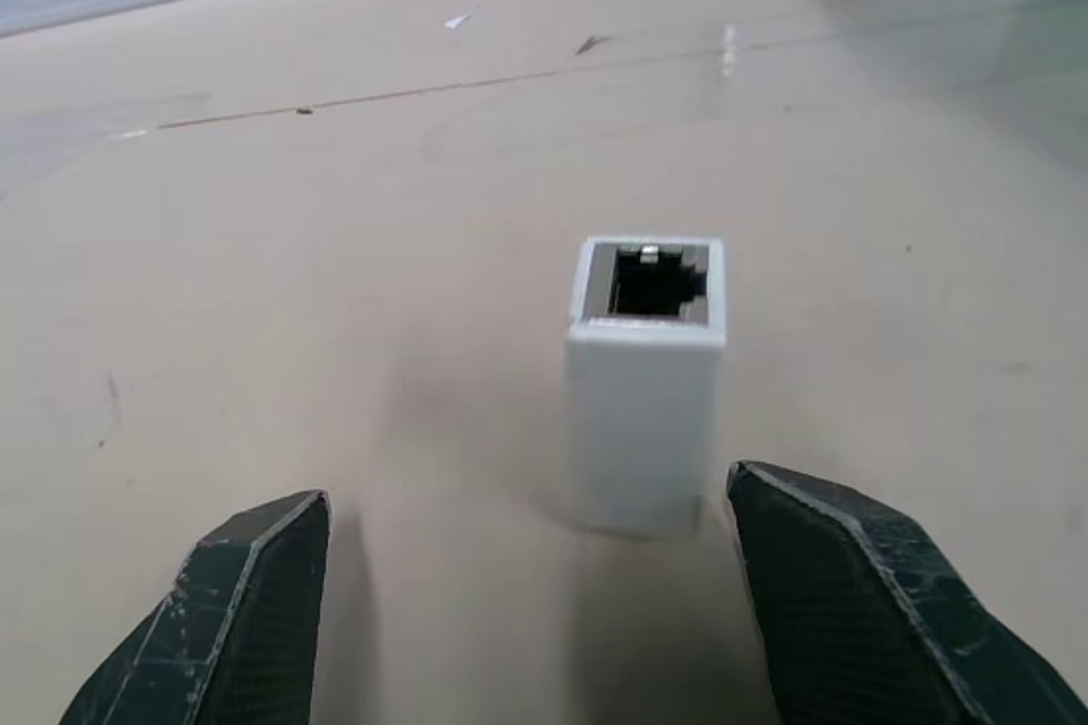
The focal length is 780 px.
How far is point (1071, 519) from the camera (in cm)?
10.0
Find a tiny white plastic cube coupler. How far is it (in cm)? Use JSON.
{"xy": [647, 336], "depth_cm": 8.6}
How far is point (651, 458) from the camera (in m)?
0.10
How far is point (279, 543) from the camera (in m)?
0.08
